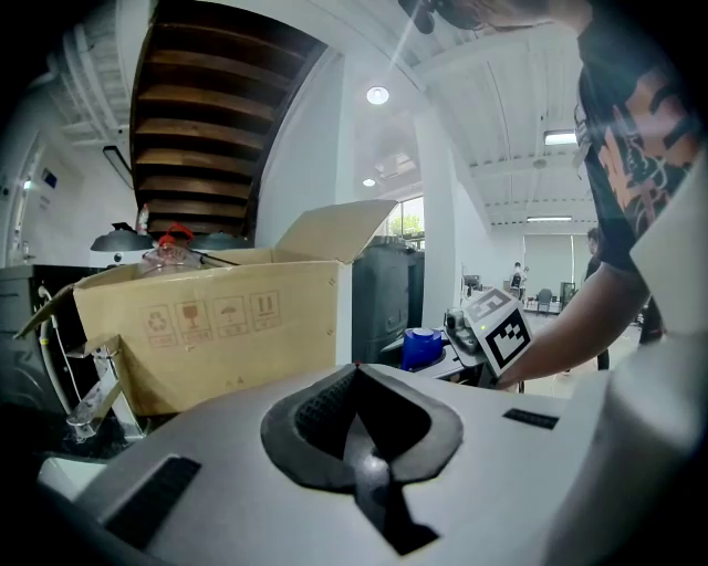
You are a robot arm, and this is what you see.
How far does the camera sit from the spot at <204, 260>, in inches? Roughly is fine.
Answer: 19 in
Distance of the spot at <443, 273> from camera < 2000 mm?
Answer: Yes
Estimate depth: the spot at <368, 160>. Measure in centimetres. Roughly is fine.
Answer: 493 cm
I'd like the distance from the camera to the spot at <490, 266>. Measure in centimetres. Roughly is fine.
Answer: 469 cm
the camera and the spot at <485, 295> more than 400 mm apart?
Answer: No
